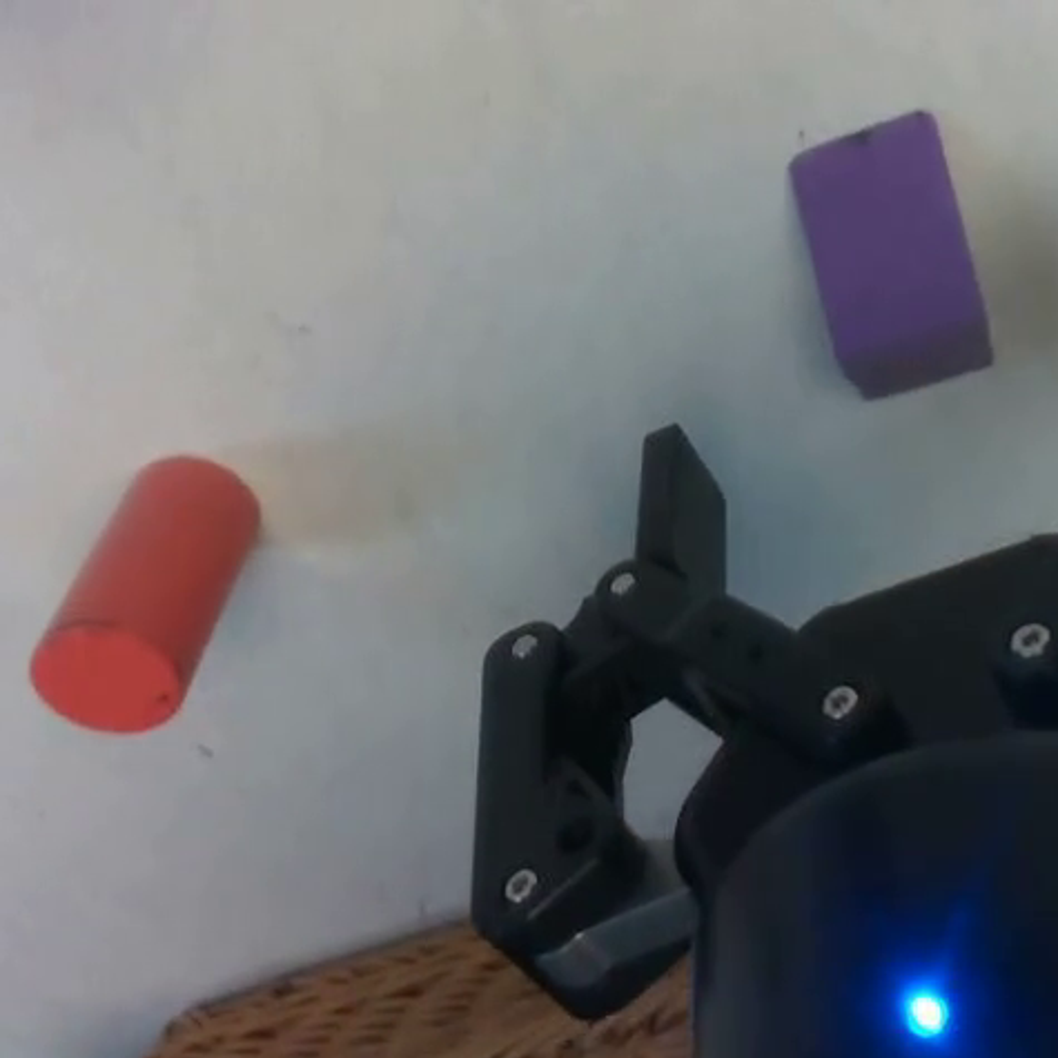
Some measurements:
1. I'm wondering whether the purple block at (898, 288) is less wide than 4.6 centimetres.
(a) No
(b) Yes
(b) Yes
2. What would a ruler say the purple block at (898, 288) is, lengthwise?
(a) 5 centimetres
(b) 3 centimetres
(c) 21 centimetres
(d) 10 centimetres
(a) 5 centimetres
